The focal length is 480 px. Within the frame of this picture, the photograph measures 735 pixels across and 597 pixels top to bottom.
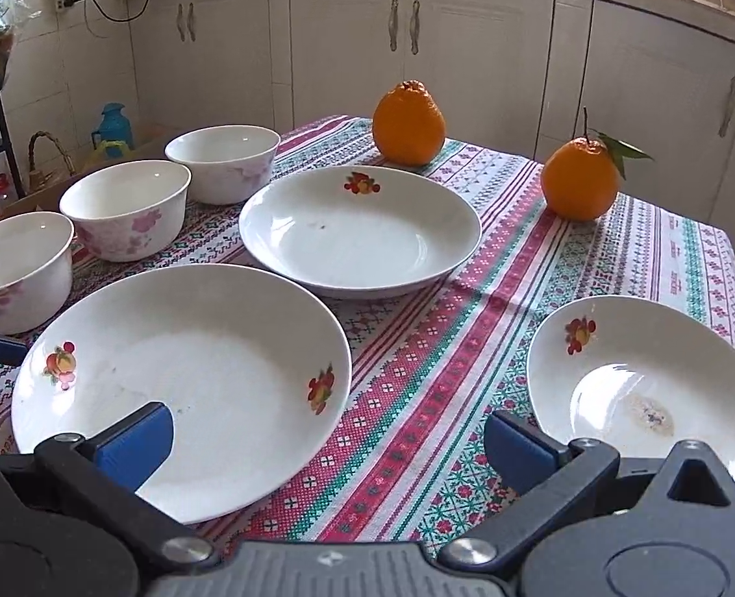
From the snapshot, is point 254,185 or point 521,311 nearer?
point 521,311

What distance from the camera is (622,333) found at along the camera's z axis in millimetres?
292

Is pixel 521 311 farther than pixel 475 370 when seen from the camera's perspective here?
Yes

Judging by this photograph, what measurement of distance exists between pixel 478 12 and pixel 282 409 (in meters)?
1.083

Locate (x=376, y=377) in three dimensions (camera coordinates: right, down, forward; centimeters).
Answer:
(0.5, 4.6, 27.6)

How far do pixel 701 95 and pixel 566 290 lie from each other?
846mm

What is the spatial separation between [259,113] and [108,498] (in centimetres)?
160.5

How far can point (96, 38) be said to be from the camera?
1457 millimetres

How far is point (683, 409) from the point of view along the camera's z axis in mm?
255

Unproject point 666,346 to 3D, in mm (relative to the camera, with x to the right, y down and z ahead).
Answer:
(204, 32, 282)

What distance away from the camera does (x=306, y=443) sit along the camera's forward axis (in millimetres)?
210

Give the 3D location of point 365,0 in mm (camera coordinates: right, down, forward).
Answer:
(9, -781, 1101)

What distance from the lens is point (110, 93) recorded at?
1618mm

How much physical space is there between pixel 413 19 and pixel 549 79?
0.372 m

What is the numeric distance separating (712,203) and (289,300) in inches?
42.50

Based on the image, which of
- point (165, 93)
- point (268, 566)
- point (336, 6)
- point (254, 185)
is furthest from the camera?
point (165, 93)

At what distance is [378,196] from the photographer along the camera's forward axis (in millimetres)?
430

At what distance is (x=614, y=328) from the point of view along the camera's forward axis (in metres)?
0.293

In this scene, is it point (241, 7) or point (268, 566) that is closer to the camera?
point (268, 566)

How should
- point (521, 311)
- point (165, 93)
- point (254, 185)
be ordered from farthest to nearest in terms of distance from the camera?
point (165, 93) → point (254, 185) → point (521, 311)

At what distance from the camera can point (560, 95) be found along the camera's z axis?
39.12 inches

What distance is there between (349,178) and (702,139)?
0.909 metres

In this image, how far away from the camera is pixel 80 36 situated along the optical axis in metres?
1.398
